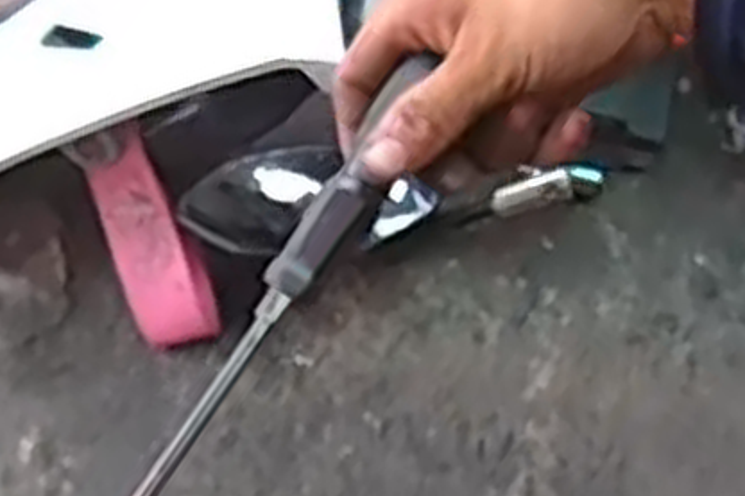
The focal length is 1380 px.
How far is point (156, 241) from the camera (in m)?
0.719
